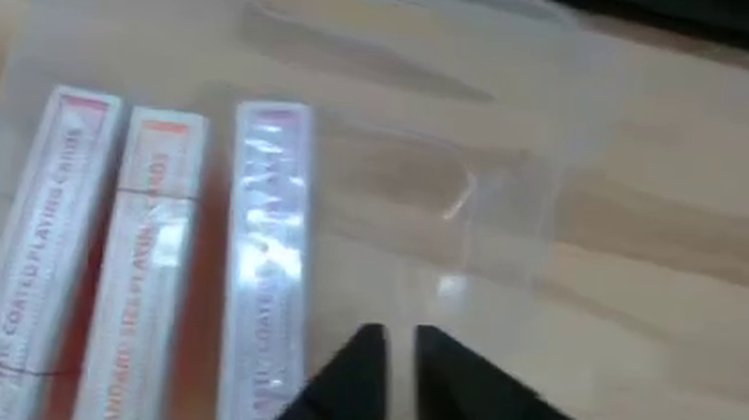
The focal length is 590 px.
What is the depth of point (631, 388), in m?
0.212
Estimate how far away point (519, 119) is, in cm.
22.6
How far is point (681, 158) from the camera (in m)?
0.227
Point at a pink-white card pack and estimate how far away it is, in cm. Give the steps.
Position in the image: (264, 315)
Opposite edges: (228, 278), (305, 283)
Size in pixels = sqrt((305 - 228)^2 + (283 - 278)^2) = 77 px
Real size: about 1.9 cm
Depth = focal length * real size / size in pixels = 590 * 1.9 / 77 = 14.6 cm
